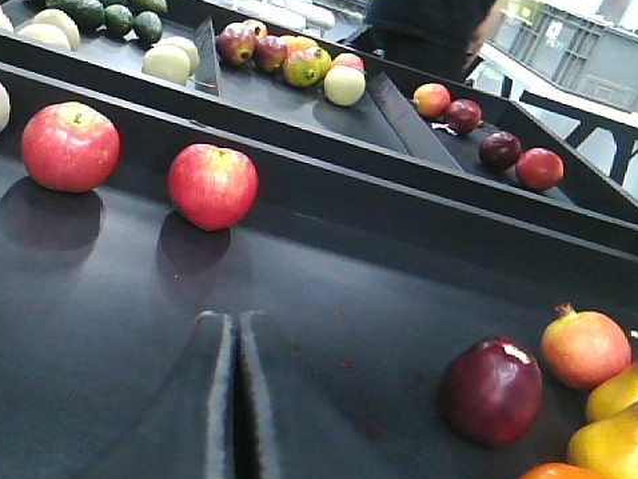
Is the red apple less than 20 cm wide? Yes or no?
Yes

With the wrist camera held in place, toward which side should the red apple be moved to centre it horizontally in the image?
Right

